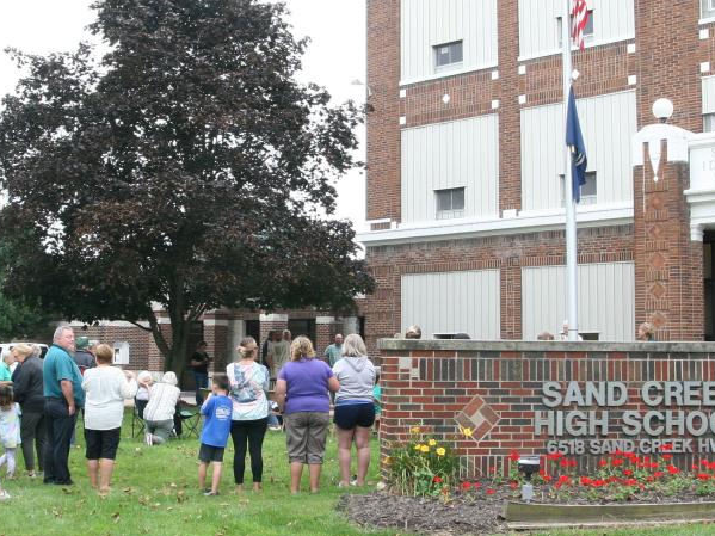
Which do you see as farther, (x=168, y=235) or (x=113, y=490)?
(x=168, y=235)

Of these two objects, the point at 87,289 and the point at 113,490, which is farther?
the point at 87,289

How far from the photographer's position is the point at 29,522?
10022 mm

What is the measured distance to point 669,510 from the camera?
10.3 m

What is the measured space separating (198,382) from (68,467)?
12659mm

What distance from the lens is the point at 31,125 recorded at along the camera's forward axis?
2868 cm

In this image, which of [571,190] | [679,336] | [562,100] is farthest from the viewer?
[562,100]

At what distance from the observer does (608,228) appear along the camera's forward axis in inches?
1122

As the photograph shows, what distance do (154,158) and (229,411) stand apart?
16.2 meters

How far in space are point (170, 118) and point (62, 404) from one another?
16682 millimetres

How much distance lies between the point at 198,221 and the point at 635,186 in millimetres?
10567

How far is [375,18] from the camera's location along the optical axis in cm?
3398

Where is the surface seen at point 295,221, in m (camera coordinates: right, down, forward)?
(-1.63, -1.21, 28.51)

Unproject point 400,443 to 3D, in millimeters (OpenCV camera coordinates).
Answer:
(432, 1792, 11276)

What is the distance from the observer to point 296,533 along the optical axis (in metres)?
9.64

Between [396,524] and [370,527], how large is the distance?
24 centimetres

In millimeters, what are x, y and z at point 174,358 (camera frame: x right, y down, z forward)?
(-5058, 2509, 30123)

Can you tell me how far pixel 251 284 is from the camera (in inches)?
1119

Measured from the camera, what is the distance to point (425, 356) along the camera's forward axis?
11.5m

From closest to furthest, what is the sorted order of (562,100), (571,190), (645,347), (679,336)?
(645,347), (571,190), (679,336), (562,100)

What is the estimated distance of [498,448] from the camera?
11649 millimetres

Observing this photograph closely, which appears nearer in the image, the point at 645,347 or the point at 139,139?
the point at 645,347

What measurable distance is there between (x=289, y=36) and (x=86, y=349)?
1494 centimetres
